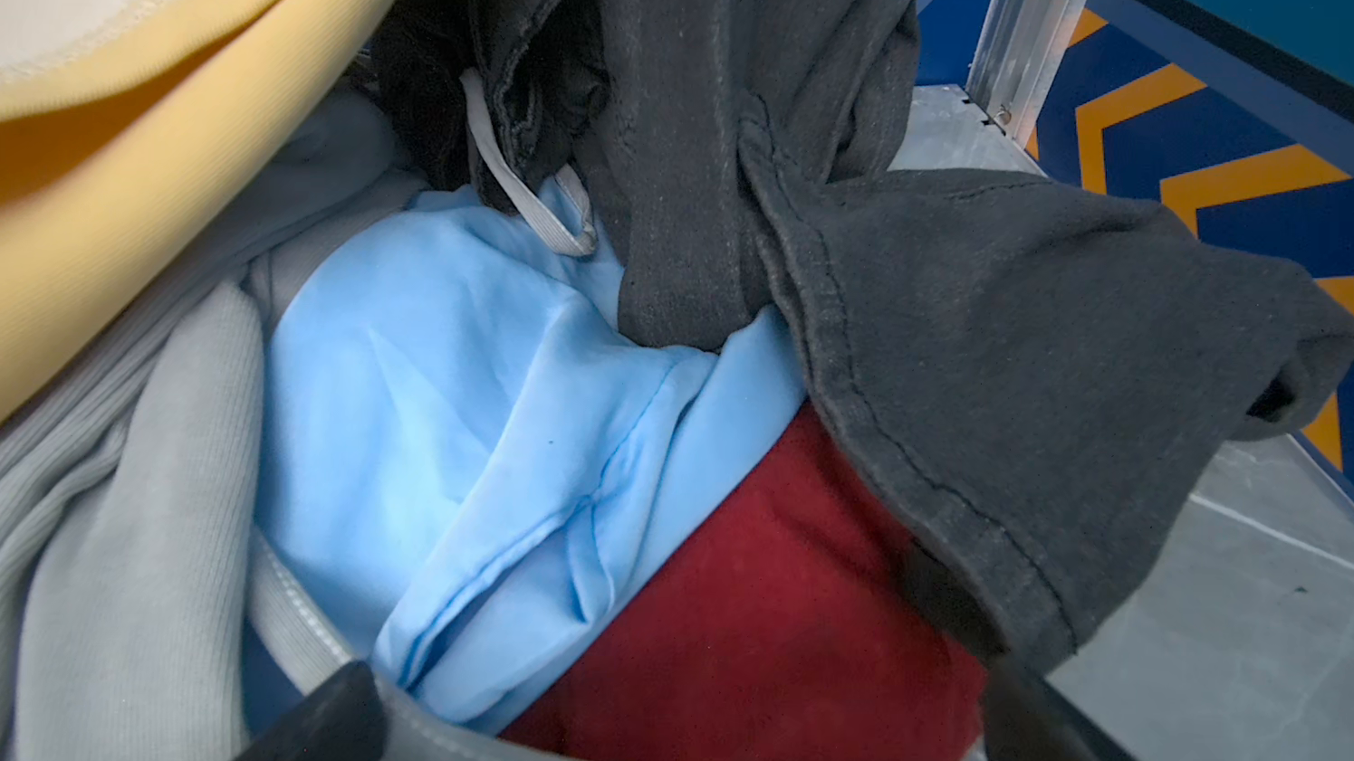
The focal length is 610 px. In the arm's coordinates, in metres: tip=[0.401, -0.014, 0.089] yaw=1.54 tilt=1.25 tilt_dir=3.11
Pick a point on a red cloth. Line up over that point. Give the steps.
Red cloth: at (776, 692)
Going straight down, the gripper lands at: (676, 754)
Gap right in the image ≈ 0.021 m
Gap up in the image ≈ 0.012 m
Image right, in the arm's axes = (cos(yaw), sin(yaw)) = (cos(1.54), sin(1.54)) = (0.031, 1.000)
Image up, in the arm's axes = (-sin(yaw), cos(yaw)) = (-1.000, 0.031)
Move = gap right × image right + gap up × image up = 0.021 × (0.031, 1.000) + 0.012 × (-1.000, 0.031) = (-0.011, 0.021) m
Goal = tip + move = (0.401, -0.014) + (-0.011, 0.021) = (0.390, 0.007) m
Distance to move = √((-0.011)² + 0.021²) = 0.024 m
Lined up before the move (within 0.02 m)? 0.024 ≥ 0.02, so no
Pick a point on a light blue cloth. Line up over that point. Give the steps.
Light blue cloth: at (498, 459)
Going straight down, the gripper lands at: (676, 754)
Gap right in the image ≈ -0.035 m
Gap up in the image ≈ 0.040 m
Image right, in the arm's axes = (cos(yaw), sin(yaw)) = (cos(1.54), sin(1.54)) = (0.031, 1.000)
Image up, in the arm's axes = (-sin(yaw), cos(yaw)) = (-1.000, 0.031)
Move = gap right × image right + gap up × image up = -0.035 × (0.031, 1.000) + 0.040 × (-1.000, 0.031) = (-0.041, -0.034) m
Goal = tip + move = (0.401, -0.014) + (-0.041, -0.034) = (0.360, -0.048) m
Distance to move = √((-0.041)² + (-0.034)²) = 0.053 m
Lined up before the move (within 0.02 m)? 0.053 ≥ 0.02, so no
